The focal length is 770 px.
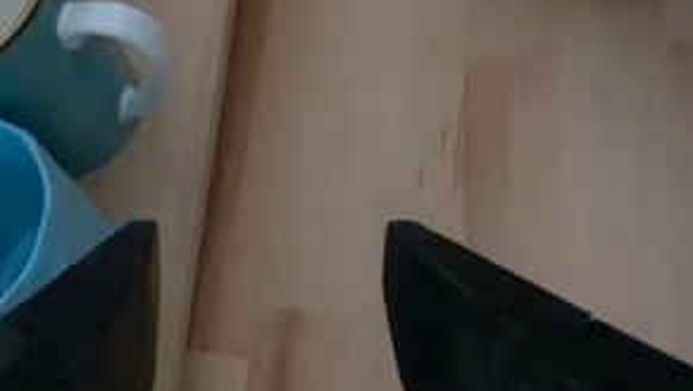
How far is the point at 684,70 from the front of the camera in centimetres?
39.6

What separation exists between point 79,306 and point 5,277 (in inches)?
10.89

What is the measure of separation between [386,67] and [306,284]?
125 millimetres

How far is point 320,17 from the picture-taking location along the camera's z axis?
436 millimetres

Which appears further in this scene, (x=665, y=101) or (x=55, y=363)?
(x=665, y=101)

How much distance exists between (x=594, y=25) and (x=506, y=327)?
0.365 meters

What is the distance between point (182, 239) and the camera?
0.349 m

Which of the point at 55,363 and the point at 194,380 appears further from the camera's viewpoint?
the point at 194,380

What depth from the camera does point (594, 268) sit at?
14.47 inches

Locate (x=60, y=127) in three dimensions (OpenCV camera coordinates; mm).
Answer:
(-123, -29, 317)

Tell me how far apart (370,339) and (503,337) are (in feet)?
0.966

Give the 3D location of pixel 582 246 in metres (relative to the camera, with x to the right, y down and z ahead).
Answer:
(0.103, 0.022, 0.371)

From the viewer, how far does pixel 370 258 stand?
381 mm

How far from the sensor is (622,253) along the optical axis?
1.207ft

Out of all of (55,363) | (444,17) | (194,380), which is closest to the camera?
(55,363)

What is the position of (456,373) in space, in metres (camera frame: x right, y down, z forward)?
(0.011, 0.019, 0.088)

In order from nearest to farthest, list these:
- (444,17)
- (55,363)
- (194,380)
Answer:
(55,363)
(194,380)
(444,17)

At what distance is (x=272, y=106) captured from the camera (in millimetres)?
419

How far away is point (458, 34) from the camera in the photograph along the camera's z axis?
1.379 feet

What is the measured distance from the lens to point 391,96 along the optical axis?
0.412 m

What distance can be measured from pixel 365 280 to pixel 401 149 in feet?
0.229

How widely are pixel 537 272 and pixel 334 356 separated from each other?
3.88 inches
